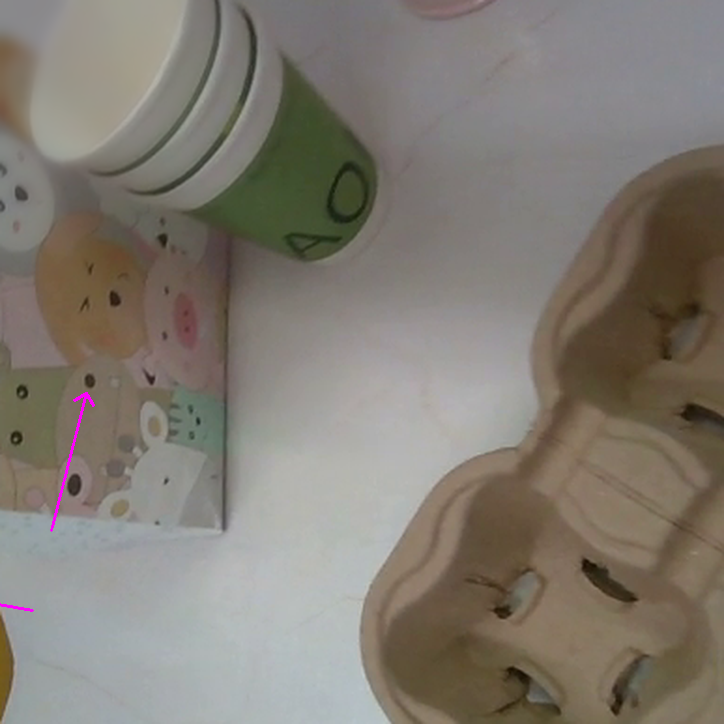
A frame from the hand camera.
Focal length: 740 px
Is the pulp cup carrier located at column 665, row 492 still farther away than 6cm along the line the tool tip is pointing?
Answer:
yes
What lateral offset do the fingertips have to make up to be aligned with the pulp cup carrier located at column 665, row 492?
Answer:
8.3cm right
